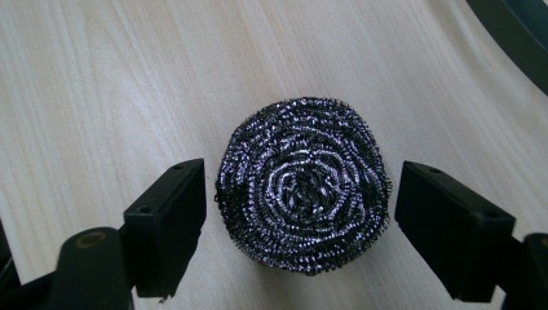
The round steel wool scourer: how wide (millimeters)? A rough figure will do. 52
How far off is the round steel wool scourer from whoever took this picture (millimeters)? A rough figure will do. 84
